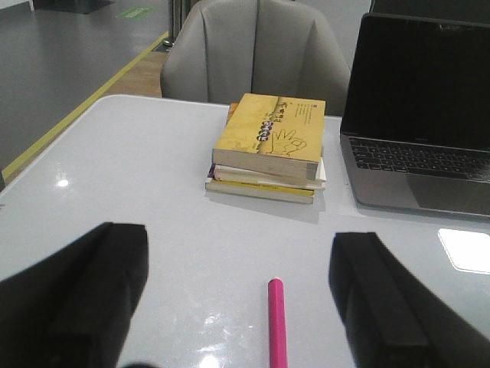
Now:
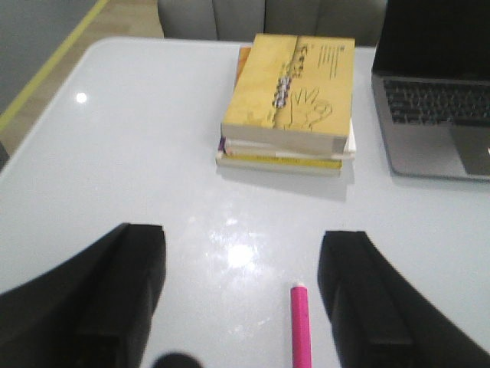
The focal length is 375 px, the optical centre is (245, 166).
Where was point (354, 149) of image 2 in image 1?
[324, 179]
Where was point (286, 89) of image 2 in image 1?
[269, 129]
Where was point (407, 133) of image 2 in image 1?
[370, 175]
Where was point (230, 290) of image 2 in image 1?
[212, 284]
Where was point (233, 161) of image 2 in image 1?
[220, 185]
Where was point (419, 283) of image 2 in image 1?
hidden
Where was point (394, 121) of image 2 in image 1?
[358, 166]
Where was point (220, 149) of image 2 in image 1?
[209, 176]
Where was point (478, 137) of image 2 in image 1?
[428, 182]
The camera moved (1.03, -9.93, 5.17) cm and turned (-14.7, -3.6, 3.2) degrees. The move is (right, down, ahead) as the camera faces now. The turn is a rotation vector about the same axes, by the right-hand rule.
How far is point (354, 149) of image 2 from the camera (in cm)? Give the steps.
In image 1: (324, 179)
Lens distortion: small
With the camera's turn undone = (324, 179) rotated by (14.7, 3.6, -3.2) degrees = (349, 75)
Disparity in y = 75 - 149 = -74 px
Pixels from centre = 75 - 166 = -91 px
Depth = (focal length * move down - pixels from centre * move ahead) / disparity = (375 * (-9.93) - (-91) * 5.17) / (-74) = (-3723.75 - (-470.47)) / (-74) = -3253.28 / (-74) = 44.0 cm
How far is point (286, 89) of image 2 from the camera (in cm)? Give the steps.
In image 1: (269, 129)
Lens distortion: small
With the camera's turn undone = (269, 129) rotated by (14.7, 3.6, -3.2) degrees = (290, 24)
Disparity in y = 24 - 89 = -65 px
Pixels from centre = 24 - 166 = -142 px
Depth = (focal length * move down - pixels from centre * move ahead) / disparity = (375 * (-9.93) - (-142) * 5.17) / (-65) = (-3723.75 - (-734.14)) / (-65) = -2989.61 / (-65) = 46.0 cm
